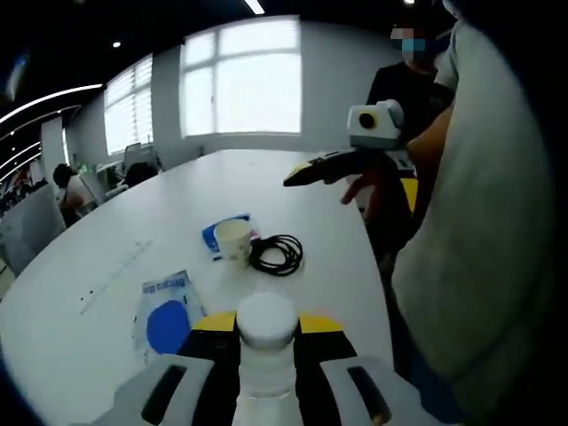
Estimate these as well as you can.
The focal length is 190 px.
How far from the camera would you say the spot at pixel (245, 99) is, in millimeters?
~1986 millimeters
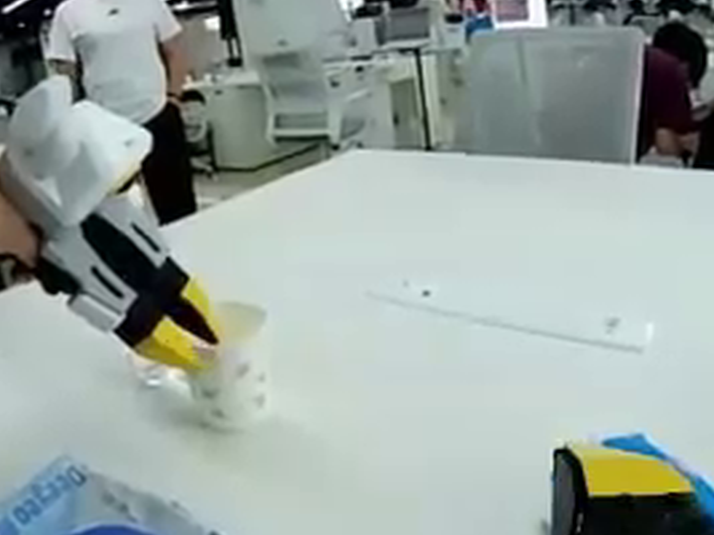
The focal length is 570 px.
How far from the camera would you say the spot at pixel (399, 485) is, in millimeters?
~357 millimeters
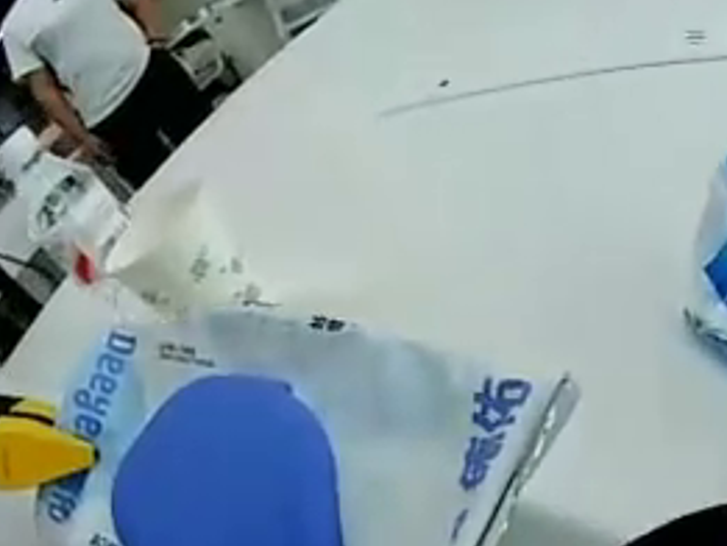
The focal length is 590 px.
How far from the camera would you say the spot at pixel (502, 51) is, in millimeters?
~461 millimeters
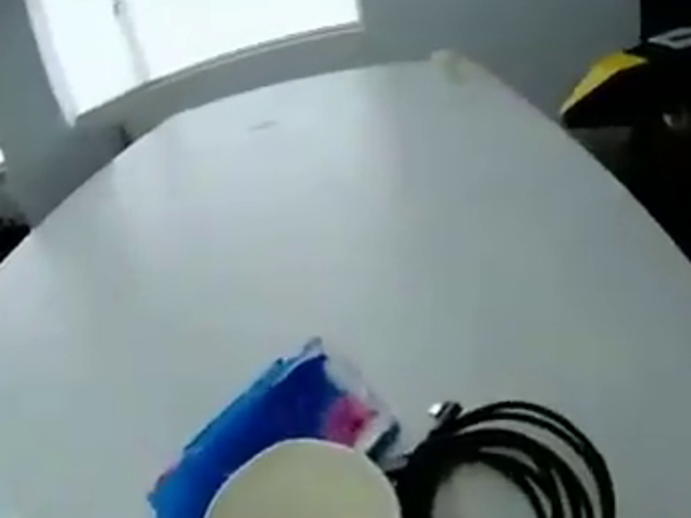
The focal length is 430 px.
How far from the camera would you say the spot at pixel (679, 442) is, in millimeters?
~178 millimeters
